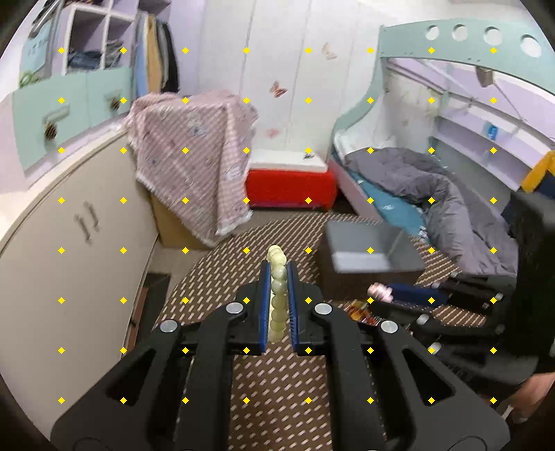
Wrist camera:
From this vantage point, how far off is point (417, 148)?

Approx. 5.8 ft.

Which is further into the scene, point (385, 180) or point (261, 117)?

Point (261, 117).

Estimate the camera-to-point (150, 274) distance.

Approx. 3.3 ft.

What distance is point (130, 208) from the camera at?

Approx. 2.6 ft.

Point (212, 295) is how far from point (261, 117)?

Approx. 4.9 ft.

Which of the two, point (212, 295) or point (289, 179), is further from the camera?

Point (289, 179).

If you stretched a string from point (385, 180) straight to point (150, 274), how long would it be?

Approx. 4.9 ft.

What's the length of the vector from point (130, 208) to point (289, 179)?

Approx. 3.3 ft.

